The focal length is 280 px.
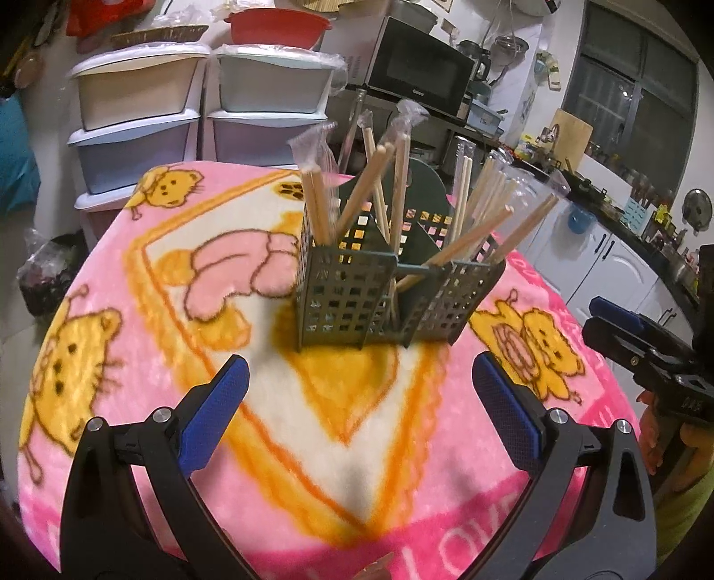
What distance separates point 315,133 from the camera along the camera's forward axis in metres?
0.102

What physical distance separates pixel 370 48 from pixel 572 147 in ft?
5.623

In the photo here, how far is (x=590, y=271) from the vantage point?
46.62 inches

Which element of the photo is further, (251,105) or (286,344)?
(251,105)

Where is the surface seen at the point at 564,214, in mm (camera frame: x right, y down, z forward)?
(1206, -406, 1220)

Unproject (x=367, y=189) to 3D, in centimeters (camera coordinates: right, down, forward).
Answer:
(0.7, -5.5, 15.3)

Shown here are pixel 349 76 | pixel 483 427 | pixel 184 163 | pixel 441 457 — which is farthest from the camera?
pixel 349 76

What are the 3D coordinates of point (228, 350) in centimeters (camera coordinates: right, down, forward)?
(-11.3, 5.9, 22.0)

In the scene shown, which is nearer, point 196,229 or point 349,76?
point 196,229

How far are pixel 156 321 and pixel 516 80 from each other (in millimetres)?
2267

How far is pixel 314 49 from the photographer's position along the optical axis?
757mm

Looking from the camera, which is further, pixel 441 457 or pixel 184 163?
pixel 184 163

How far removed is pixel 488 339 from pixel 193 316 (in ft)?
1.102

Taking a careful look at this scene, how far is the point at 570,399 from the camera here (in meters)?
0.256

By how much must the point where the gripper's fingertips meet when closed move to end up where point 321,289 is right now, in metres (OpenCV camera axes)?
(-0.025, -0.031, 0.074)

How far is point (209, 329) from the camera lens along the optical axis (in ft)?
0.754

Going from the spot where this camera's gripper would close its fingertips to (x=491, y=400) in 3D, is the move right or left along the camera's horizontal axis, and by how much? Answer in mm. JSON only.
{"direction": "right", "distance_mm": 51}

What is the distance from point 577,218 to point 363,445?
159.7cm

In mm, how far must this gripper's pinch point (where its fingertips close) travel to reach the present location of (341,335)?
119

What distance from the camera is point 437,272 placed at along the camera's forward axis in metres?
0.216

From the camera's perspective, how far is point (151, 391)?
6.51 inches

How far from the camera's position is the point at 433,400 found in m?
0.232

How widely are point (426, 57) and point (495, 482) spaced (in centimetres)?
103.5

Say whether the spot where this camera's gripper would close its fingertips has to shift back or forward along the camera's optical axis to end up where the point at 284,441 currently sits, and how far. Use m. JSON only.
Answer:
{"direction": "forward", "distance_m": 0.043}

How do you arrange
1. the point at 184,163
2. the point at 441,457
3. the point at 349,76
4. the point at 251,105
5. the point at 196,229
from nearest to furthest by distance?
the point at 441,457, the point at 196,229, the point at 184,163, the point at 251,105, the point at 349,76

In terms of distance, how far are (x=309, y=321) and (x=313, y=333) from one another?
0.66 inches

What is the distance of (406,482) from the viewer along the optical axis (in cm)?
16.7
